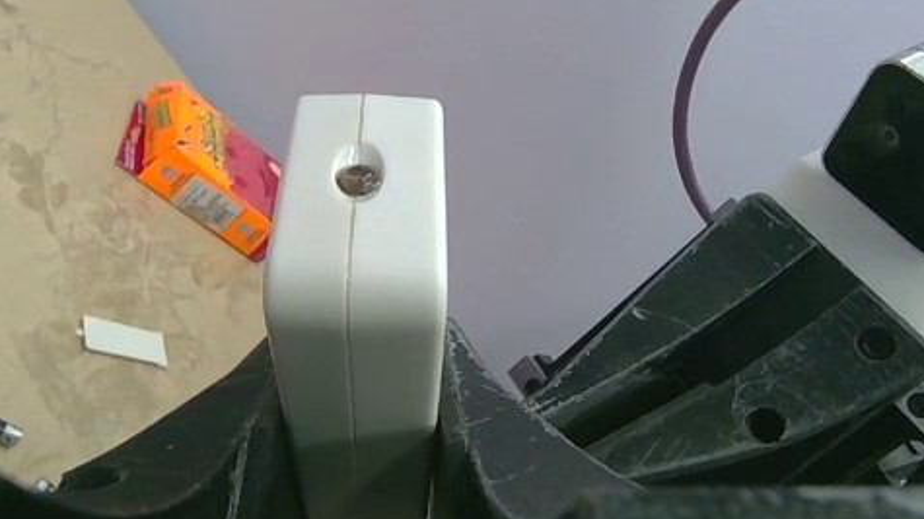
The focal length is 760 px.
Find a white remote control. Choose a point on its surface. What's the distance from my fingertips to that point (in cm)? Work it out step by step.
Where the fingertips would meet: at (373, 331), depth ≈ 14.8 cm
White remote control: at (356, 247), depth ≈ 8.1 cm
Ahead = object depth - fingertip depth = 8.1 - 14.8 = -6.7 cm
Right of the fingertips ≈ 0.2 cm
Down from the fingertips ≈ -2.0 cm
Total distance = sqrt(ahead^2 + right^2 + down^2) = sqrt((-6.7)^2 + 0.2^2 + (-2.0)^2) = 7.0 cm
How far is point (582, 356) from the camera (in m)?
0.181
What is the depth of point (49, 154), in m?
0.535
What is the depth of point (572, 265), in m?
0.777
